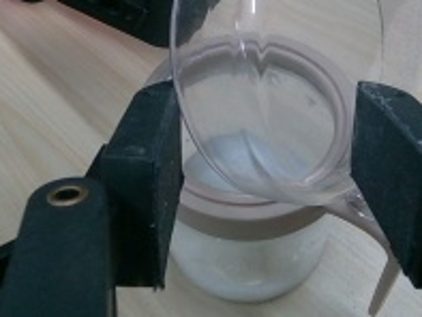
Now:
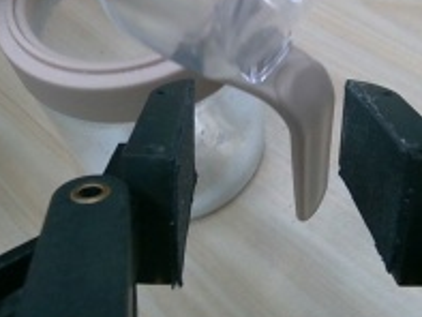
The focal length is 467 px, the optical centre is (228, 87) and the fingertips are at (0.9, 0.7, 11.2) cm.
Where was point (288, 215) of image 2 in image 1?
[358, 309]
